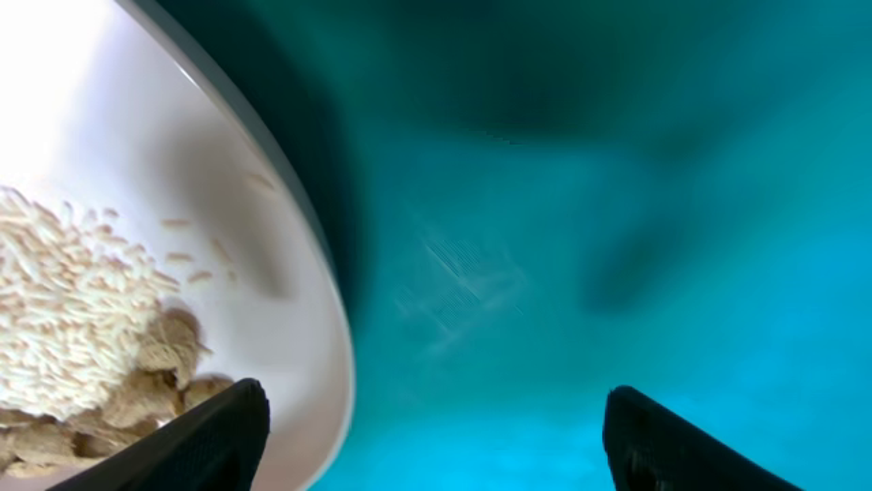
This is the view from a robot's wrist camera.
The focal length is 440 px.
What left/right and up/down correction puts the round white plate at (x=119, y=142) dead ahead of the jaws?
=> Left 0.061 m, then up 0.053 m.
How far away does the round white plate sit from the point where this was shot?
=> 0.085 m.
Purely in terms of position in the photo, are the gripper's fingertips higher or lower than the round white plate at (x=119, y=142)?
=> Lower.
